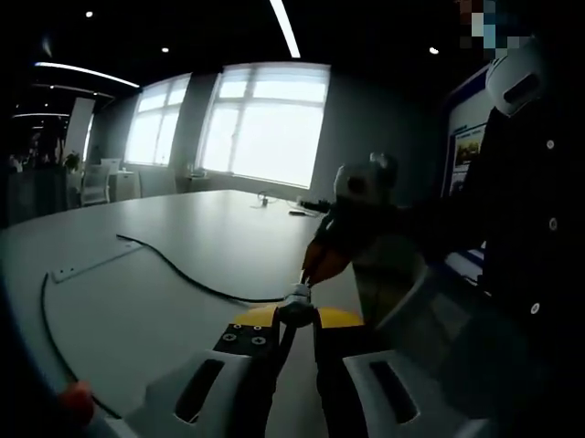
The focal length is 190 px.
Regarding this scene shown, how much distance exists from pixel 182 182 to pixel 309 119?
1.922m

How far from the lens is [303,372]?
0.659ft

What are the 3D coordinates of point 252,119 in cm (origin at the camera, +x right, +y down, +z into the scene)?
(-63.0, -147.0, 250.4)

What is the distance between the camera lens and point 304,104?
90.64 inches

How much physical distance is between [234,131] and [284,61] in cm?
135.1

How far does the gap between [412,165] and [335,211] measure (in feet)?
7.592

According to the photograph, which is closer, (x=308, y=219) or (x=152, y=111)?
(x=308, y=219)

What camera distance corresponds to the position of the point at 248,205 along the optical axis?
4.281 ft

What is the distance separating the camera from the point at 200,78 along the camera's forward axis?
2492 millimetres

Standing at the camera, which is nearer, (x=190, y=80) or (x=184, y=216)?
(x=184, y=216)

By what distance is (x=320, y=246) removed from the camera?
0.249 meters

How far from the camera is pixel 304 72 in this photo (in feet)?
7.237

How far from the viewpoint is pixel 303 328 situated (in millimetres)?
293

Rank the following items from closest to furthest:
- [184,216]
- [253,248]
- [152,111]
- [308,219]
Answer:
1. [253,248]
2. [184,216]
3. [308,219]
4. [152,111]

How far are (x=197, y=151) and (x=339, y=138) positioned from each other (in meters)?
2.179

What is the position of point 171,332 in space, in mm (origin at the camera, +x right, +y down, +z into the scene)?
(-184, 166, 206)

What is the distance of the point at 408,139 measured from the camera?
196.7 cm
